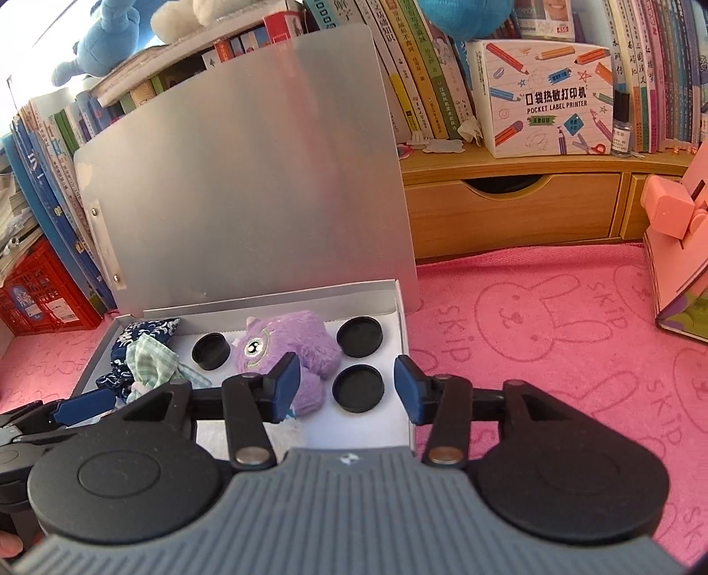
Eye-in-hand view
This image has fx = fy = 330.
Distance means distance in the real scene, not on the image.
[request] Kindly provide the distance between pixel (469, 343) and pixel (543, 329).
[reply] The distance is about 2.3 inches.
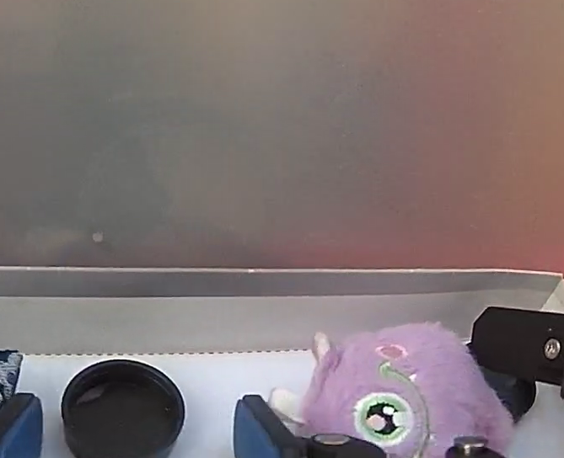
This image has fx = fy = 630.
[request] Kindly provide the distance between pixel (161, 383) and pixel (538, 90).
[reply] The distance is about 6.2 inches.
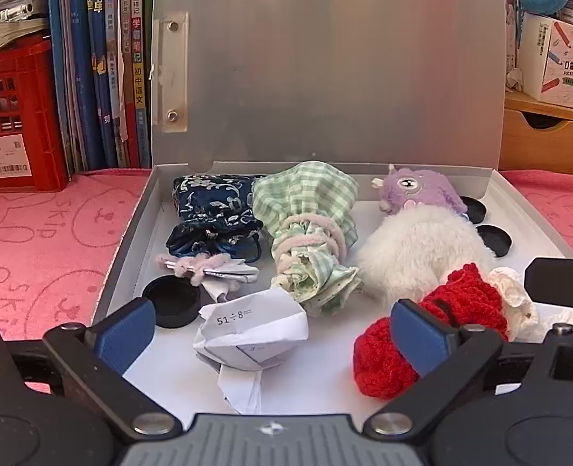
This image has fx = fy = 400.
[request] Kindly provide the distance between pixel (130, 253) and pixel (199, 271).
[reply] The distance is about 1.9 inches.
